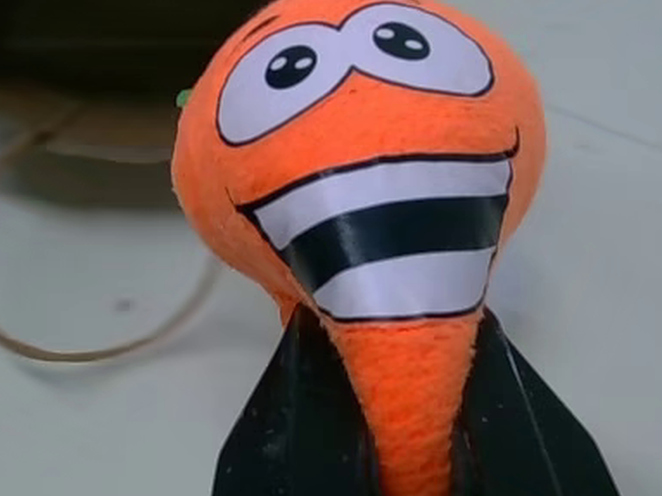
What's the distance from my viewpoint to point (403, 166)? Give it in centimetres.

7.5

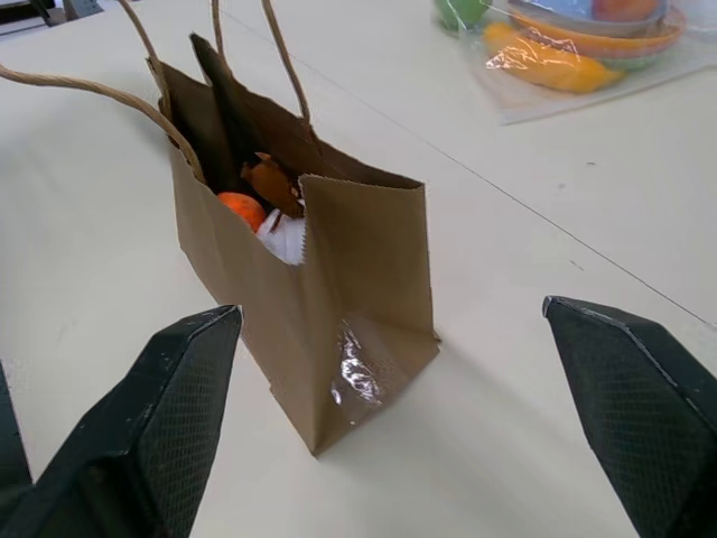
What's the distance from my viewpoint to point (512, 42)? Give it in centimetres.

46.3

